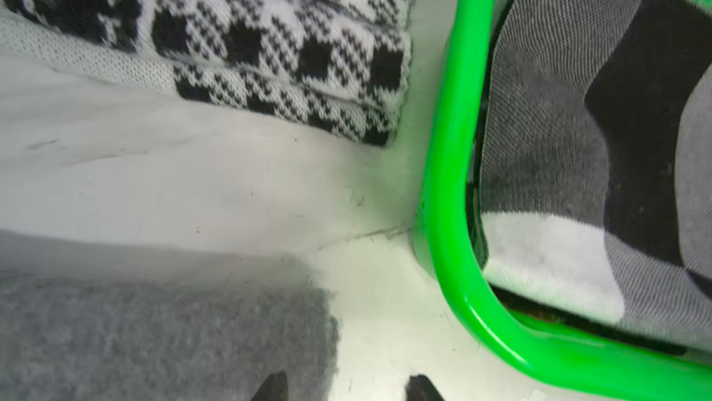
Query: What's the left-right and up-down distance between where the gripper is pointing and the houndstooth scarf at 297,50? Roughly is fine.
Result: 3 cm left, then 10 cm up
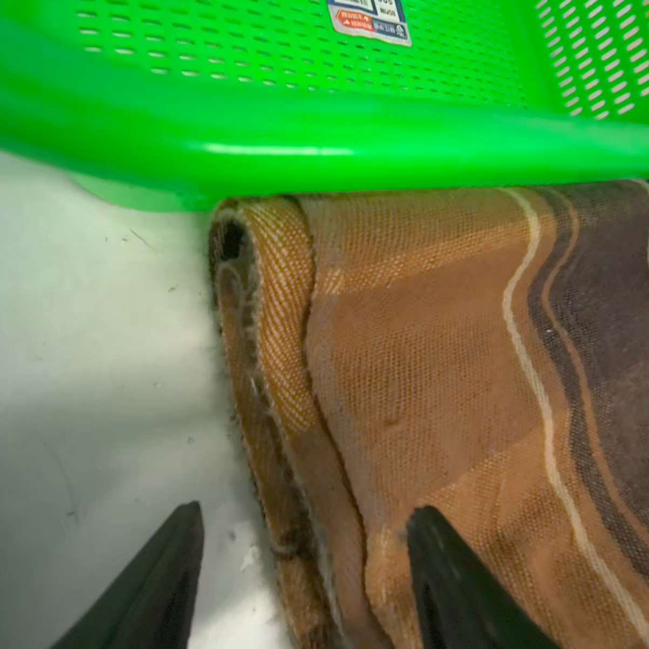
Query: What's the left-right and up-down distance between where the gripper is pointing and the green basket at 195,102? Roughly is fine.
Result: 2 cm left, then 9 cm up
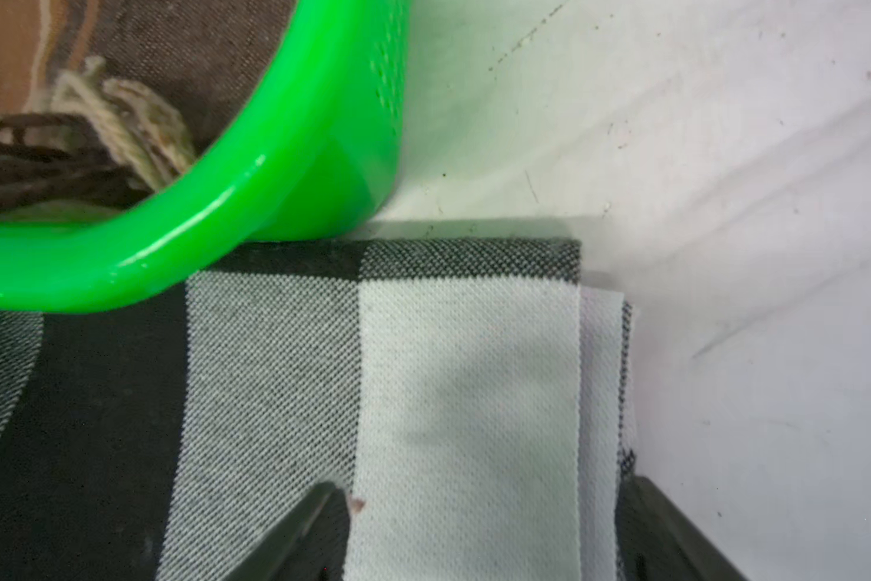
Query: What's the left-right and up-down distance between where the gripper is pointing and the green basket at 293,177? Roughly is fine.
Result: 4 cm left, then 7 cm up
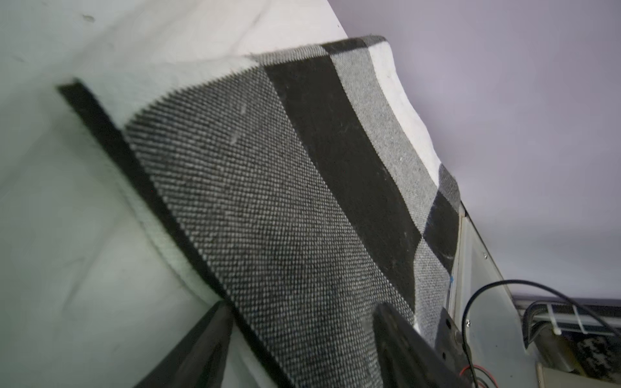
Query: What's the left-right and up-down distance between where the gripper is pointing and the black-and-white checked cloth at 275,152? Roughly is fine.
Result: 2 cm left, then 5 cm up
